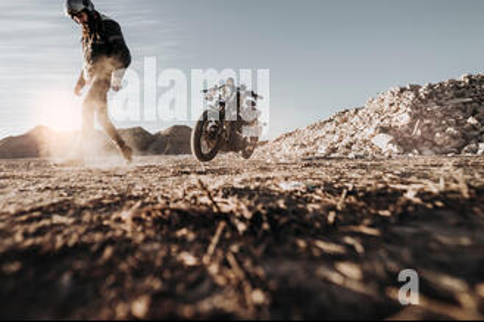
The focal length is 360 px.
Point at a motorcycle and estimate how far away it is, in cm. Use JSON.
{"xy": [227, 122], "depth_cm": 466.8}
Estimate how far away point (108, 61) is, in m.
3.50
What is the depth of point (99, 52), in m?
3.47
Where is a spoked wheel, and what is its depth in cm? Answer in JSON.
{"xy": [205, 138], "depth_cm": 461.8}
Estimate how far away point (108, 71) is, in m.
3.52
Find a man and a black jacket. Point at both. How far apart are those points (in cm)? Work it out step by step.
Man: pixel (99, 65), depth ≈ 346.0 cm
Black jacket: pixel (105, 43), depth ≈ 350.5 cm
Offset in the image plane ≈ 22.9 cm
Depth offset = 350.5 - 346.0 = 4.5 cm
Distance = √(offset in the image plane² + depth offset²) = √(22.9² + 4.5²) = 23.3 cm
